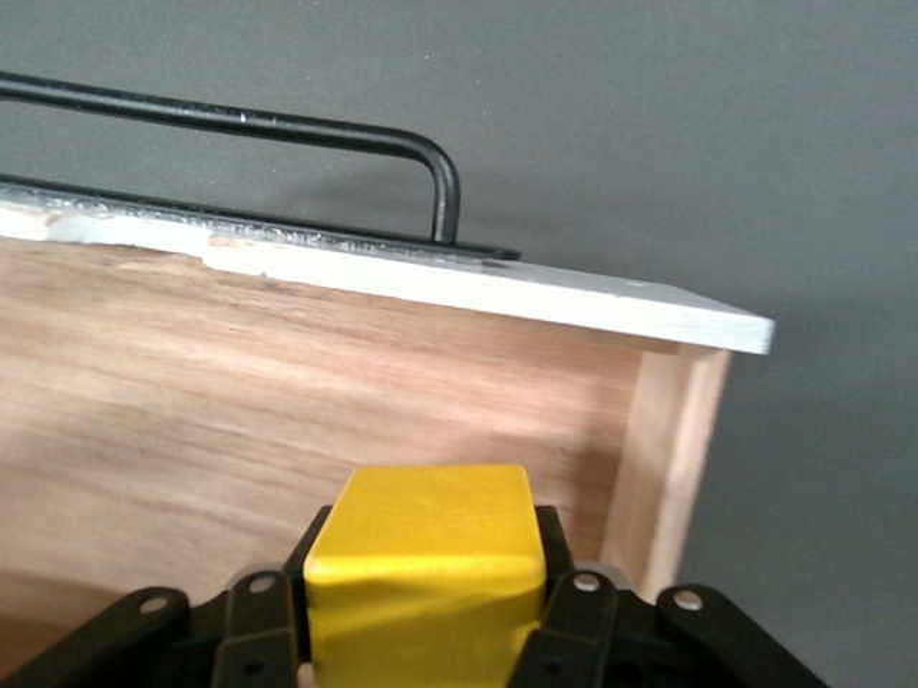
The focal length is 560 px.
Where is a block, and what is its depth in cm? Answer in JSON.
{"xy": [425, 565], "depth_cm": 11.1}
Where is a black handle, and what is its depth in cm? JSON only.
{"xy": [26, 89], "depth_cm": 16.2}
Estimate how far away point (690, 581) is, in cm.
36.3
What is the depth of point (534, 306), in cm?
13.4
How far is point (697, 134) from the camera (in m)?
0.292
